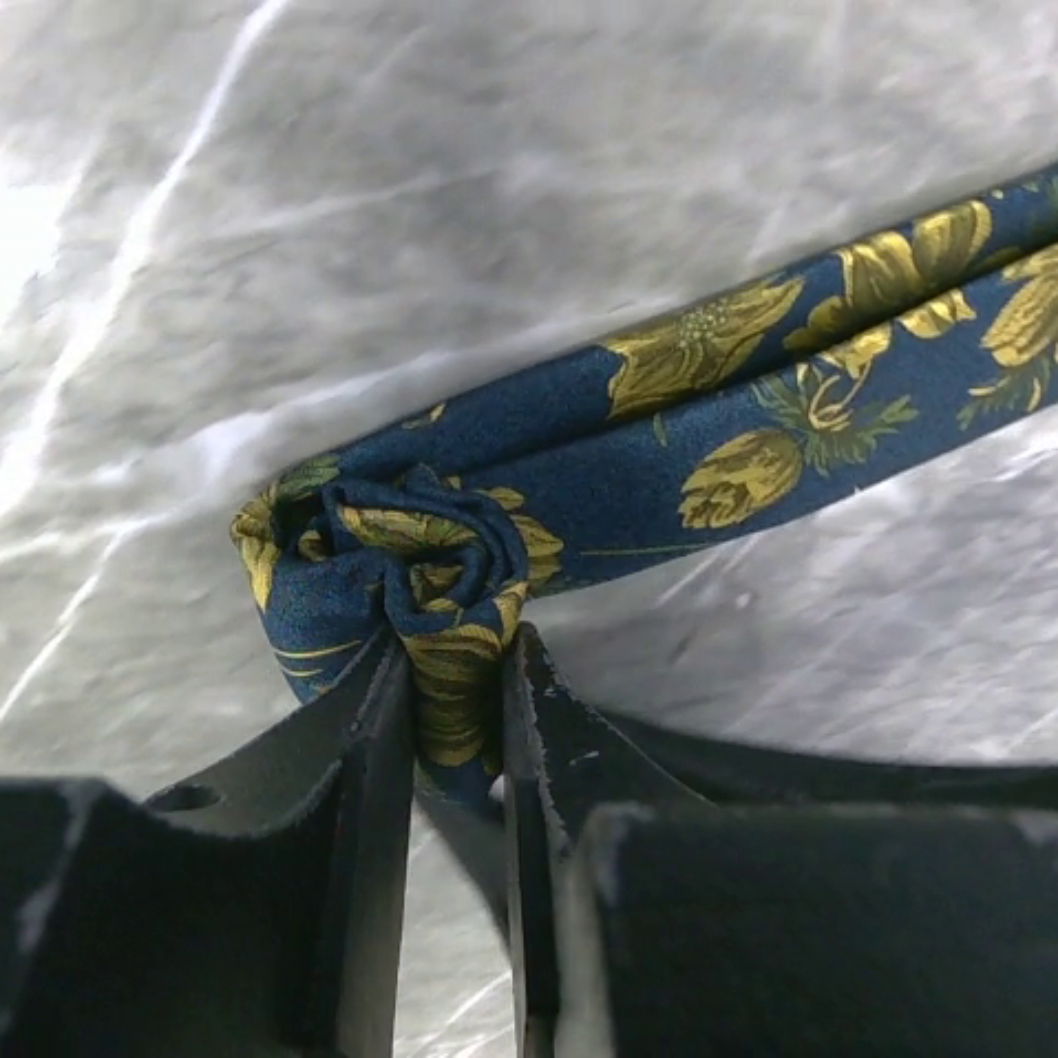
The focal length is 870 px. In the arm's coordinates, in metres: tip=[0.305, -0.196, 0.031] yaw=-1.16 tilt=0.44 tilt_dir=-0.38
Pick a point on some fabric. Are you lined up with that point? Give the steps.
Fabric: pixel (694, 429)
Going straight down, the gripper lands at: (464, 636)
Offset right in the image ≈ 0.049 m
Offset up in the image ≈ 0.025 m
Image right, in the arm's axes = (cos(yaw), sin(yaw)) = (cos(-1.16), sin(-1.16)) = (0.399, -0.917)
Image up, in the arm's axes = (-sin(yaw), cos(yaw)) = (0.917, 0.399)
Move = offset right × image right + offset up × image up = 0.049 × (0.399, -0.917) + 0.025 × (0.917, 0.399) = (0.042, -0.035) m
Goal = tip + move = (0.305, -0.196) + (0.042, -0.035) = (0.347, -0.231) m
Length of the move = √(0.042² + (-0.035)²) = 0.055 m
Lined up (within 0.02 m)? 0.055 ≥ 0.02, so no
